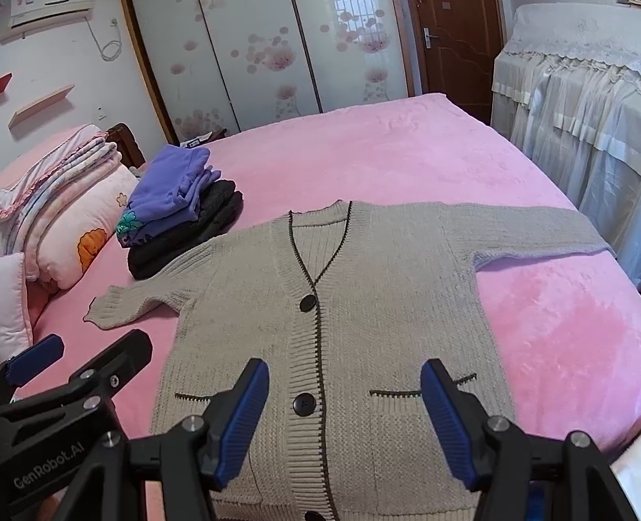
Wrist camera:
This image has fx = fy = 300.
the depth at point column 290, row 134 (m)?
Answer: About 1.369 m.
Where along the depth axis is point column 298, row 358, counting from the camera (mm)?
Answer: About 402 mm.
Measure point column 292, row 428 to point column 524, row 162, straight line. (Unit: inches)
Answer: About 33.4 in.
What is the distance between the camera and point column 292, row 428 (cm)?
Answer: About 32.8 cm.
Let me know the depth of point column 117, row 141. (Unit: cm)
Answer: About 164.5 cm.
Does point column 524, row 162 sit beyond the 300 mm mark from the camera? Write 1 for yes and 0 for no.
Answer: 1
